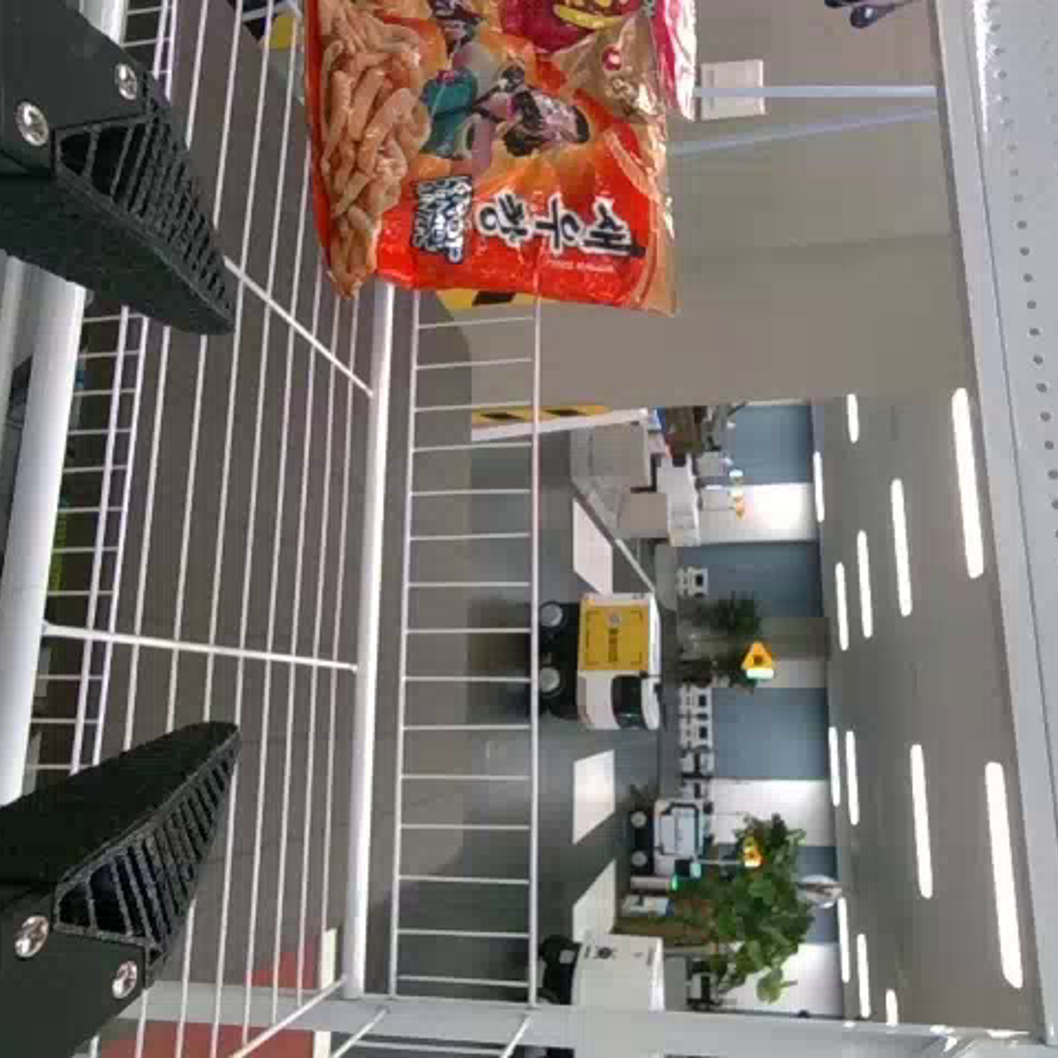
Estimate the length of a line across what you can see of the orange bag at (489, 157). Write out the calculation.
Actual span ≈ 19.3 cm
Edge pixels: (316, 157), (664, 157)
Span in pixels = 664 - 316 = 348 px
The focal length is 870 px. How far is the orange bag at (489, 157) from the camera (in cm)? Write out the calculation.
Distance from the camera = focal length × actual span / span in pixels = 870 × 19.3 / 348 = 48.2 cm
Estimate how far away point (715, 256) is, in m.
1.61
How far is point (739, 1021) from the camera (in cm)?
42.6
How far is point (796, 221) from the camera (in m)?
1.59
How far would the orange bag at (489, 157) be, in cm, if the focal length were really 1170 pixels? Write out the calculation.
Distance from the camera = focal length × actual span / span in pixels = 1170 × 19.3 / 348 = 64.9 cm
